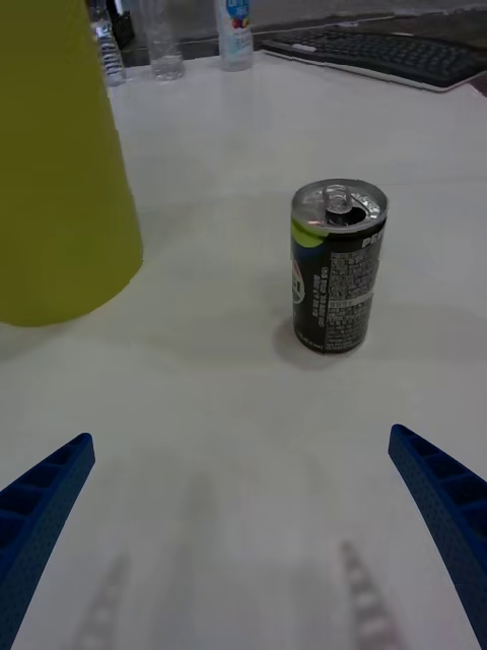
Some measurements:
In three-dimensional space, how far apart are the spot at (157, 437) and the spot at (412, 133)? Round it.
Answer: approx. 47 cm
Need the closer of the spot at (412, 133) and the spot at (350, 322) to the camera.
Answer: the spot at (350, 322)
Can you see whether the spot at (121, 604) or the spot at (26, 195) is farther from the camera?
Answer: the spot at (26, 195)
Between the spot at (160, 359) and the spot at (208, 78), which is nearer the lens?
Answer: the spot at (160, 359)
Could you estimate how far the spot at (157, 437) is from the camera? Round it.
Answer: approx. 25 cm
